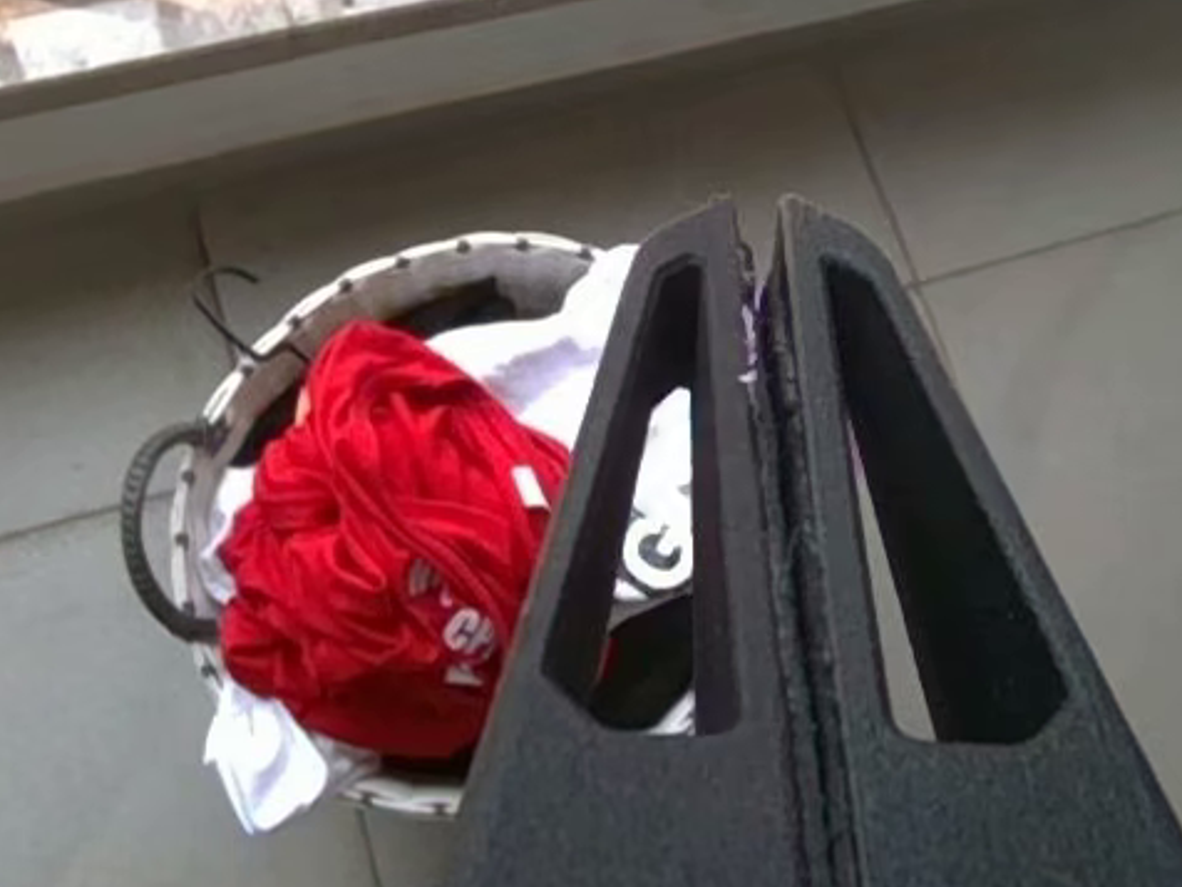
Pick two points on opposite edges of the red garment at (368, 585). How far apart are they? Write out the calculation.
Actual size ≈ 23.5 cm
Opposite edges: (319, 731), (446, 360)
Apparent size = √((446 - 319)² + (731 - 360)²) = 392 px
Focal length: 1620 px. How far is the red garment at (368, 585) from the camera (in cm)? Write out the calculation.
Distance from the camera = focal length × actual size / apparent size = 1620 × 23.5 / 392 = 97.1 cm
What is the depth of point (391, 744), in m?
0.963
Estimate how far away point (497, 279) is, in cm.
109.9
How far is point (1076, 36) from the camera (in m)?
1.649
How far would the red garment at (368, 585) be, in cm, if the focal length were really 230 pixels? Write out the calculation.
Distance from the camera = focal length × actual size / apparent size = 230 × 23.5 / 392 = 13.8 cm
